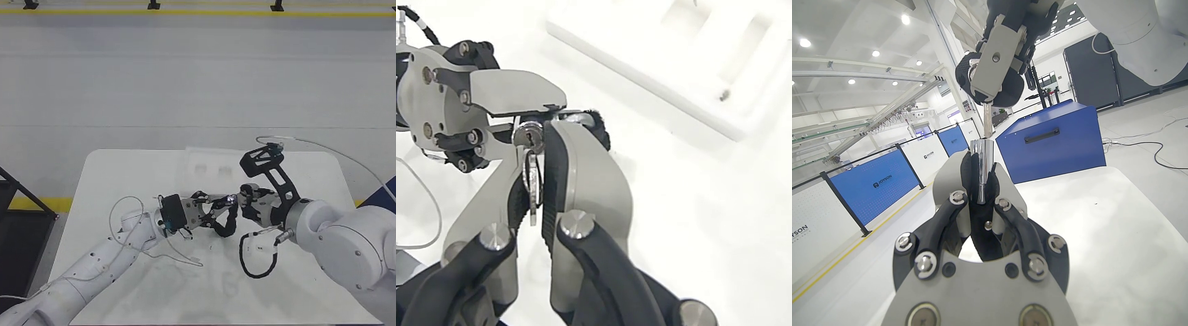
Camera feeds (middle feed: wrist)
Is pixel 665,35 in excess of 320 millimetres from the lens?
yes
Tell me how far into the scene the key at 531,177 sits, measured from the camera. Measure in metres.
0.115 metres
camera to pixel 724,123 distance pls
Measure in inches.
16.5 inches
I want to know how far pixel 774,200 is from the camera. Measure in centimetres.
44.1 centimetres
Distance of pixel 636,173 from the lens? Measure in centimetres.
45.1 centimetres
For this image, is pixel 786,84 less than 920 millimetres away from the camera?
yes
